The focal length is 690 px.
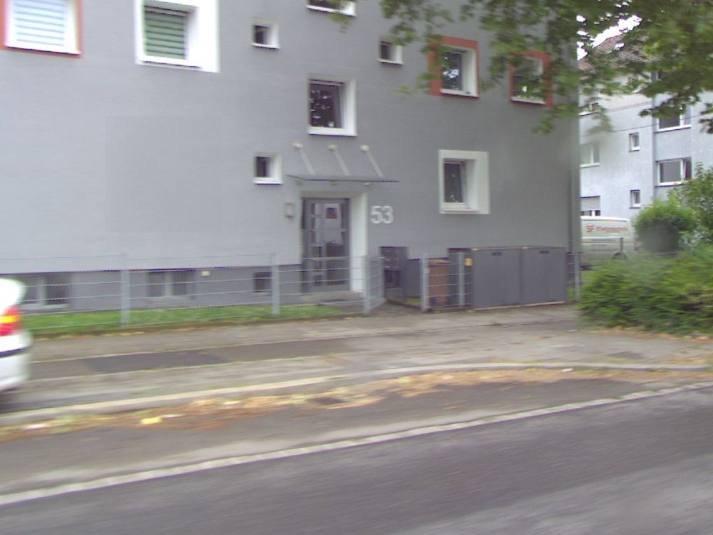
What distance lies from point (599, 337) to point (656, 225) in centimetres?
1160

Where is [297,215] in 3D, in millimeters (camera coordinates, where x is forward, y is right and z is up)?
(15167, -1293, 1114)

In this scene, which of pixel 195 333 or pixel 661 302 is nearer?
pixel 661 302

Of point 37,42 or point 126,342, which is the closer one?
point 126,342

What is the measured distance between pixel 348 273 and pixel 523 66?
7.06 meters

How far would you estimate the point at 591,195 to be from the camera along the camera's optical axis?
34913 mm

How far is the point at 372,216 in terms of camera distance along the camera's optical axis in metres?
16.1

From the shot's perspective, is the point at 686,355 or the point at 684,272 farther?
the point at 684,272

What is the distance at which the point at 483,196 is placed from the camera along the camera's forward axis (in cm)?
1774

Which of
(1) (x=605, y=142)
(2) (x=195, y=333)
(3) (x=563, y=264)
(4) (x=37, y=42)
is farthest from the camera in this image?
(1) (x=605, y=142)

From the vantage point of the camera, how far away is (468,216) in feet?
57.6

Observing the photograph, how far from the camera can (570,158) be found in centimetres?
1927

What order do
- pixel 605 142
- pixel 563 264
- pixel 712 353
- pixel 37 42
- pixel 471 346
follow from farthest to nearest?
pixel 605 142 > pixel 563 264 > pixel 37 42 > pixel 471 346 > pixel 712 353

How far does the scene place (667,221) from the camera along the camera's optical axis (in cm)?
1852

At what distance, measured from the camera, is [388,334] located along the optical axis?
10.1 meters

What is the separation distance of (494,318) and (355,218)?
4.99m

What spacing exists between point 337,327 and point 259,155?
5909mm

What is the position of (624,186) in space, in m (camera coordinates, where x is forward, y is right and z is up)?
(32.69, 12.95, 3.75)

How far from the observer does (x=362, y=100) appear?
52.1 feet

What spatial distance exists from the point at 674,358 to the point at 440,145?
10.5 m

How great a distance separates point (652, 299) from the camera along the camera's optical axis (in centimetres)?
945

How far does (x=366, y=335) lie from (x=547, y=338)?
102 inches

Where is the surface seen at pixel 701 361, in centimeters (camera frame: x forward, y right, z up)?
(723, 364, -95)
